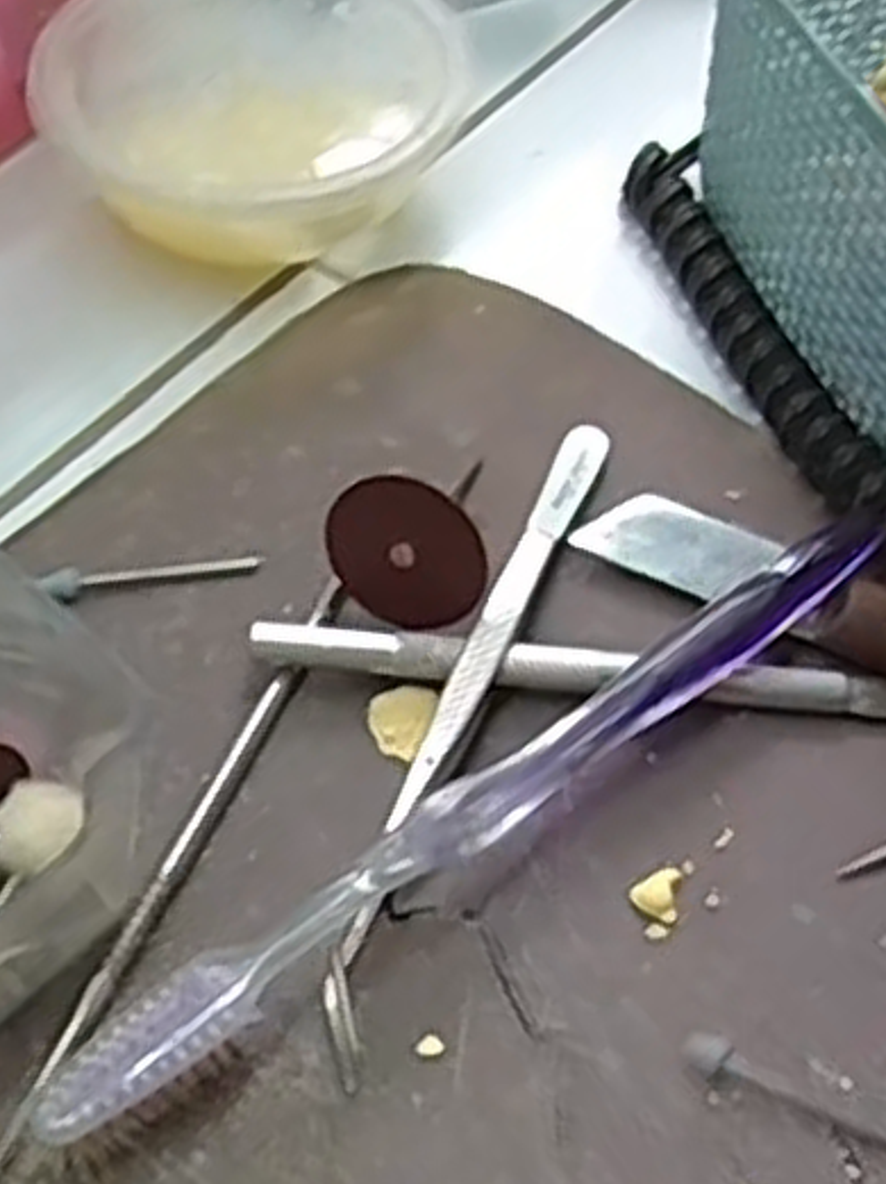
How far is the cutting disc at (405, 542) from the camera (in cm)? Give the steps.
Edge pixels: (325, 552), (486, 552)
Physical size across the view ≈ 3.2 cm
Size in pixels = 486 - 325 = 161 px
Focal length ≈ 1490 px
Distance from the camera = focal length × physical size / size in pixels = 1490 × 3.2 / 161 = 29.6 cm
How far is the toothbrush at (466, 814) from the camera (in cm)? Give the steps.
Edge pixels: (30, 1144), (876, 543)
Physical size across the view ≈ 18.5 cm
Size in pixels = √((876 - 30)² + (1144 - 543)²) = 1038 px
Distance from the camera = focal length × physical size / size in pixels = 1490 × 18.5 / 1038 = 26.6 cm
